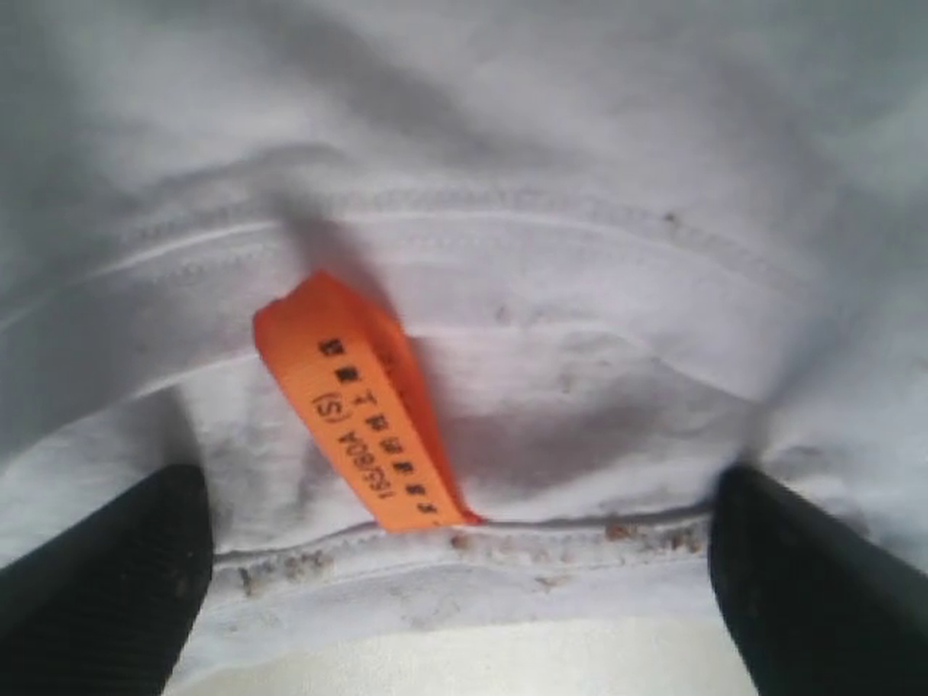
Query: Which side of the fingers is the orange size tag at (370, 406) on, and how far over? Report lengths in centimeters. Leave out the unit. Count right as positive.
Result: -1.2
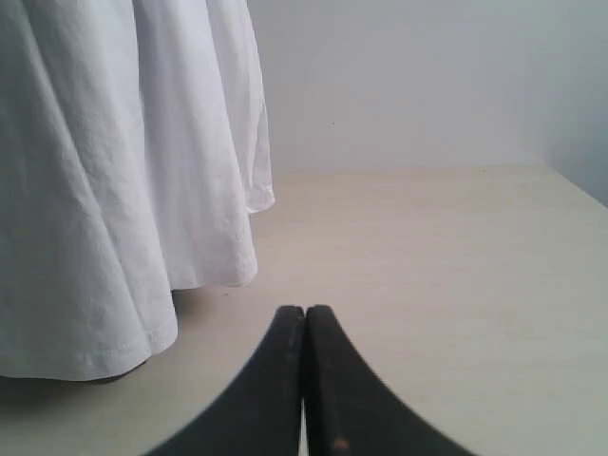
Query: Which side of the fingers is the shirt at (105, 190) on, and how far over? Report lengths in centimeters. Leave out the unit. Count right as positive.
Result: -10.3
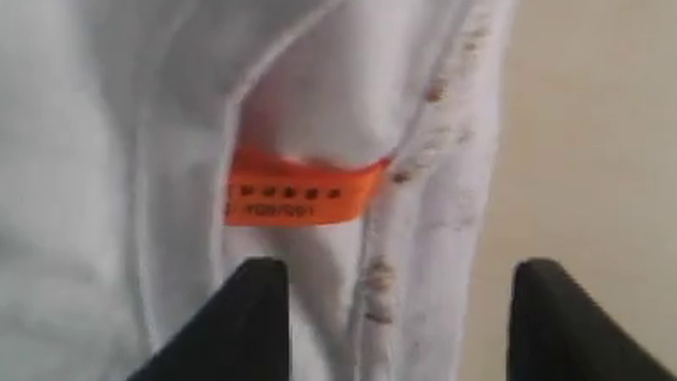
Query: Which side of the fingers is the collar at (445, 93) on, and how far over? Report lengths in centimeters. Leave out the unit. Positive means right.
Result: +1.3
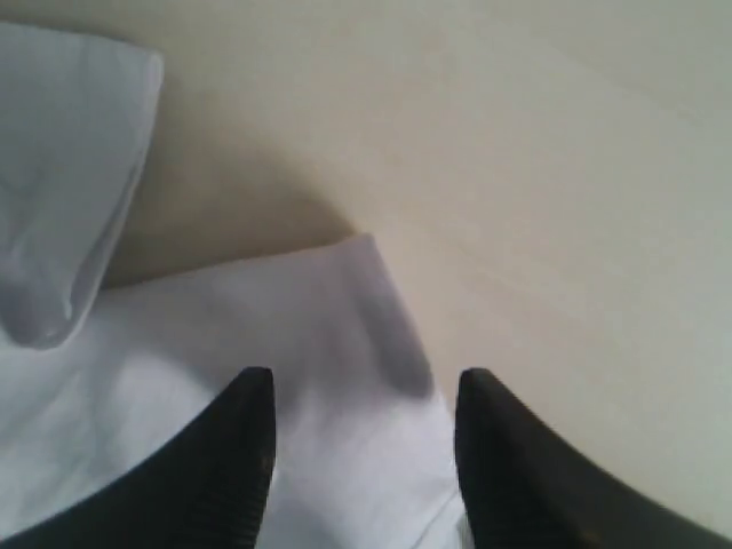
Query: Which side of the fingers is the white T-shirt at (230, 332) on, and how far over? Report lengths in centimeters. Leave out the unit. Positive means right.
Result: -3.3
